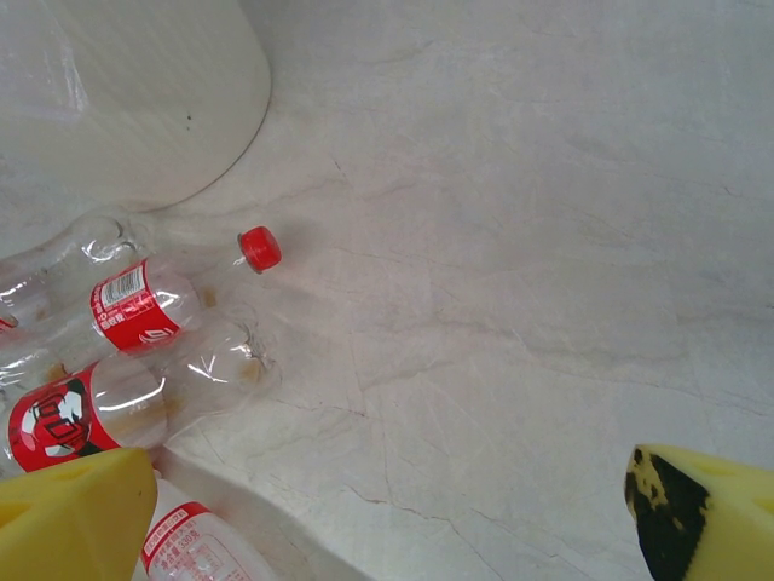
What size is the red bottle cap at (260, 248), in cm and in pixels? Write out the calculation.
Actual span ≈ 3.0 cm
Edges: (251, 230), (270, 268)
Span in pixels = √((270 − 251)² + (268 − 230)²) = 42 px
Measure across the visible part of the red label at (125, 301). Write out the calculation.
Actual span ≈ 5.2 cm
Edges: (113, 276), (147, 344)
Span in pixels = √((147 − 113)² + (344 − 276)²) = 76 px
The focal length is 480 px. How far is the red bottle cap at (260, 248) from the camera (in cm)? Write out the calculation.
Distance = focal length × actual span ÷ span in pixels = 480 × 3.0 ÷ 42 = 34.3 cm
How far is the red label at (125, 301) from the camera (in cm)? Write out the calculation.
Distance = focal length × actual span ÷ span in pixels = 480 × 5.2 ÷ 76 = 32.8 cm
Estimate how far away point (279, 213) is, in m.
0.389
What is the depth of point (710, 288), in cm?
28.7
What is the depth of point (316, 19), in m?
0.455
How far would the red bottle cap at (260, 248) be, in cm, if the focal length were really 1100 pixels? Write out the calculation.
Distance = focal length × actual span ÷ span in pixels = 1100 × 3.0 ÷ 42 = 78.6 cm
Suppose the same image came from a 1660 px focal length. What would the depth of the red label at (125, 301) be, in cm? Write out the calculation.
Distance = focal length × actual span ÷ span in pixels = 1660 × 5.2 ÷ 76 = 113.6 cm
